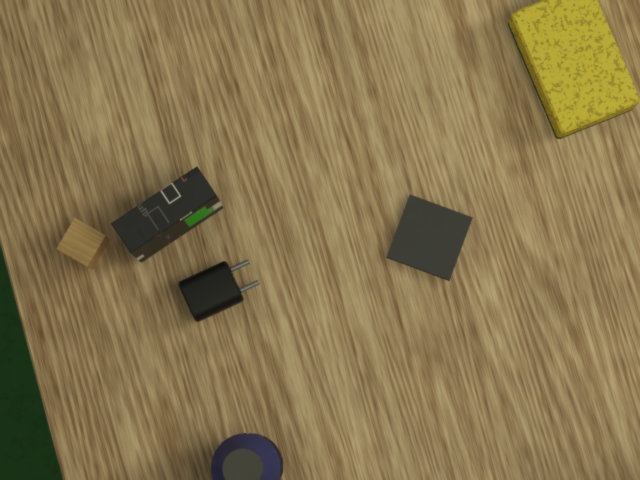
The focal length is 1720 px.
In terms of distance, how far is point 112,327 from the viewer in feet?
4.688

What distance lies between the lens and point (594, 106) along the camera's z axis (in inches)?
55.50

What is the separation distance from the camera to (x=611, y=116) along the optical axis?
142.8 centimetres

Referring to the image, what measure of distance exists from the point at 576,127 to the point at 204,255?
325 millimetres

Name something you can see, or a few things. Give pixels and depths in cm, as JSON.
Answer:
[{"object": "cube", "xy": [83, 243], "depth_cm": 140.8}, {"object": "plug", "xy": [213, 290], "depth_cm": 140.6}]

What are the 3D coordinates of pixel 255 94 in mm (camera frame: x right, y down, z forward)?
(-54, -123, 1450)

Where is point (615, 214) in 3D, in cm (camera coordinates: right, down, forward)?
(24.6, -2.1, 143.4)

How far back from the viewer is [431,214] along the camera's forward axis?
1.427 meters

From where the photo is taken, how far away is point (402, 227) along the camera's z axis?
1.426 meters

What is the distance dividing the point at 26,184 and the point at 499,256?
1.314ft

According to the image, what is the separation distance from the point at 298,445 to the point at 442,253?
19.8 cm

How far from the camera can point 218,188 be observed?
4.728 feet

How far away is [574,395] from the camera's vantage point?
4.650 feet

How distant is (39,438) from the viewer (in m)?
2.241

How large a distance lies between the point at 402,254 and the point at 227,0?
0.863ft
